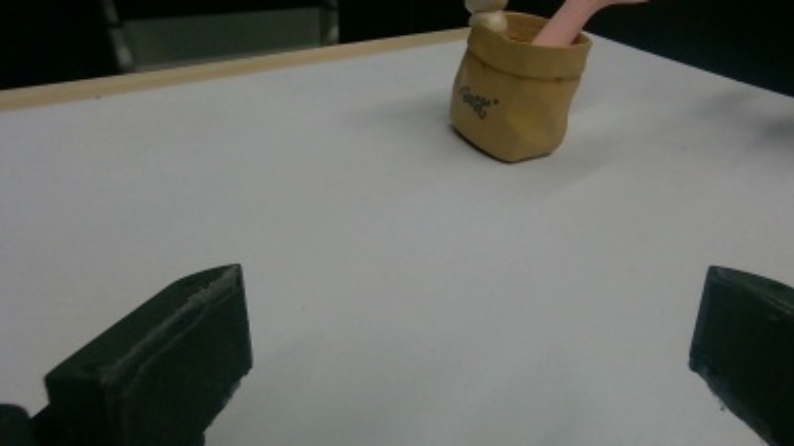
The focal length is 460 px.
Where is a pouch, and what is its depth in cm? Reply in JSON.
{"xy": [518, 86], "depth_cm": 27.5}
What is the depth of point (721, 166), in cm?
35.1
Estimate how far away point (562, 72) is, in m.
0.27
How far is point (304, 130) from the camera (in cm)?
31.1
